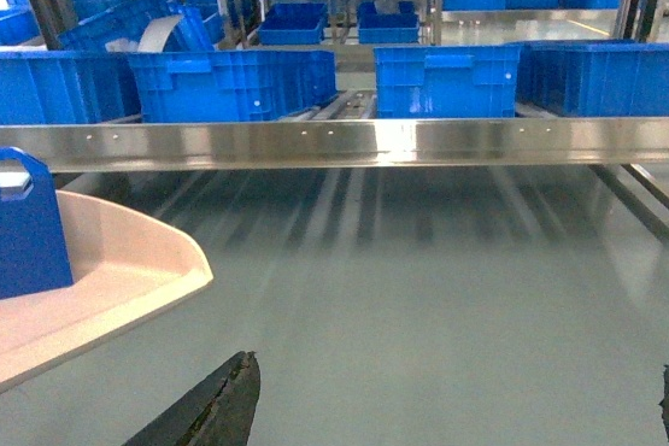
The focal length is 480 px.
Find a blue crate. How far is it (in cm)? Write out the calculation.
Position in the image: (423, 82)
Edge pixels: (377, 83), (515, 80)
Apparent size = √((515 - 377)² + (83 - 80)²) = 138 px
Real size ≈ 29.6 cm
Depth = focal length × real size / apparent size = 480 × 29.6 / 138 = 103.0 cm
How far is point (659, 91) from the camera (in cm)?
102.2
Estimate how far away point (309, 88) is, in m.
1.410
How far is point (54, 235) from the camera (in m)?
0.286
